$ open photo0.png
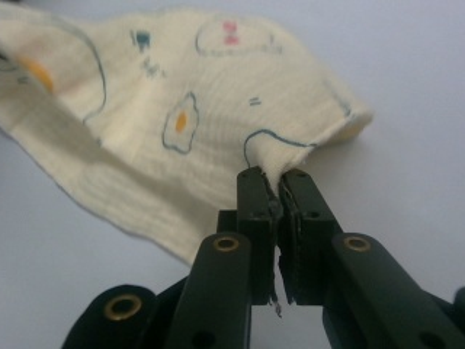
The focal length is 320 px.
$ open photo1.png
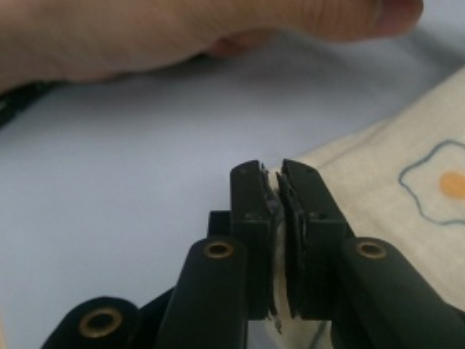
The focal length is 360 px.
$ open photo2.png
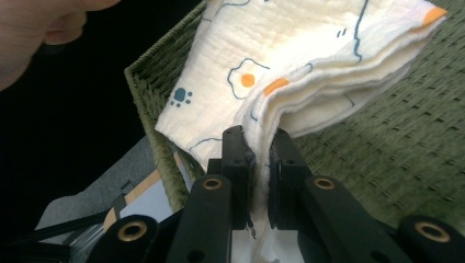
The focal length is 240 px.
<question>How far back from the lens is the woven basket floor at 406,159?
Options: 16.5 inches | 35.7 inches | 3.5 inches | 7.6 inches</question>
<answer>7.6 inches</answer>
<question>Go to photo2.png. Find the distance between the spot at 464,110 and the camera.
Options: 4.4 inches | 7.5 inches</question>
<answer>7.5 inches</answer>
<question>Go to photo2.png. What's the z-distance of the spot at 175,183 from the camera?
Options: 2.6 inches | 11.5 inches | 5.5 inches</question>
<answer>5.5 inches</answer>
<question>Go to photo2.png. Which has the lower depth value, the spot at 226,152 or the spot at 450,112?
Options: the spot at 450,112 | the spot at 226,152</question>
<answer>the spot at 226,152</answer>
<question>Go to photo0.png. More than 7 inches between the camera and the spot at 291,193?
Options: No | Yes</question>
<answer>No</answer>
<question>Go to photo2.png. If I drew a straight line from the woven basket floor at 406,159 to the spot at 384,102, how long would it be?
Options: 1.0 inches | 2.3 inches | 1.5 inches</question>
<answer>2.3 inches</answer>
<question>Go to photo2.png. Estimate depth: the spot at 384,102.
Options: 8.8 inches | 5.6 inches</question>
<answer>8.8 inches</answer>
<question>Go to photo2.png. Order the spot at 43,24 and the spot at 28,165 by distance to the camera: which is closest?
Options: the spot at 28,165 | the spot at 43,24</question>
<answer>the spot at 43,24</answer>
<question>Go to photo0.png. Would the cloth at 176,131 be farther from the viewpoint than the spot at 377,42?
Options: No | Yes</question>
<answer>No</answer>
